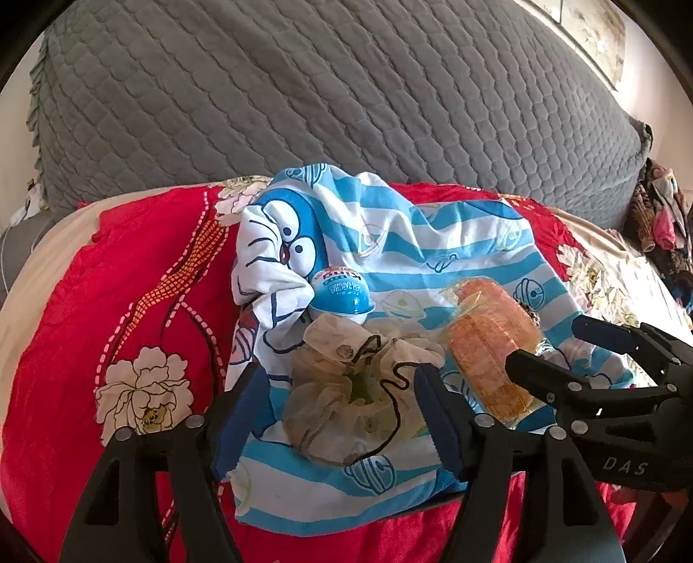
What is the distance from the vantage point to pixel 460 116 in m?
0.40

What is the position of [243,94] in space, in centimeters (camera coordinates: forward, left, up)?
(31.2, 15.6, 31.9)

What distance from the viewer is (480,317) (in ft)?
0.52

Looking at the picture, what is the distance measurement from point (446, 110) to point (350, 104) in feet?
0.62

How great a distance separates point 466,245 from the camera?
0.775 feet

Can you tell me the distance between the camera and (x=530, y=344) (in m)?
0.15

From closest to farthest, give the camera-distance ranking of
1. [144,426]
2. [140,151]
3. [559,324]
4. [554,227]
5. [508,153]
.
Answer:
[144,426] → [559,324] → [140,151] → [554,227] → [508,153]

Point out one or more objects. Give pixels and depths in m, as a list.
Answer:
- egg-shaped capsule (342, 295): 0.172 m
- striped cloth (433, 260): 0.245 m
- drawstring pouch (351, 390): 0.134 m

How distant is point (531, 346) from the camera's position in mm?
152

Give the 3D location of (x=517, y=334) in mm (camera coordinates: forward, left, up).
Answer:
(161, -125, -27)

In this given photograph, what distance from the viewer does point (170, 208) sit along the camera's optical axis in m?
0.27

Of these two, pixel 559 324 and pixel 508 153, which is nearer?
pixel 559 324

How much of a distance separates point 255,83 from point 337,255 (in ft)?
1.10

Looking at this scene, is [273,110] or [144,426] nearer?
[144,426]

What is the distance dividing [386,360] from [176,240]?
248 mm

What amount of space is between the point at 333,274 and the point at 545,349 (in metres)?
0.17

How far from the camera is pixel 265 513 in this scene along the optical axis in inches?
3.26

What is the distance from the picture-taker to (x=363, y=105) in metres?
0.36
